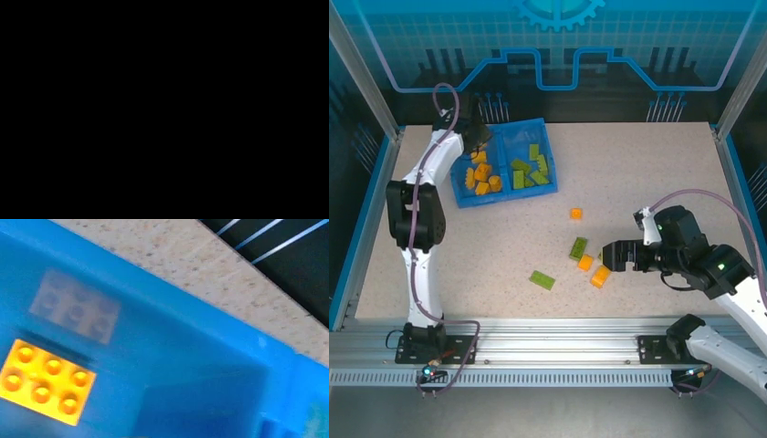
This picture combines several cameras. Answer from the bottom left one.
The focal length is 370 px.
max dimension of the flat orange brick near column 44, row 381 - 4.8 centimetres
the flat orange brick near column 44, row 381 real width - 3.1 centimetres
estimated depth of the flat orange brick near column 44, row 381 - 19.9 centimetres
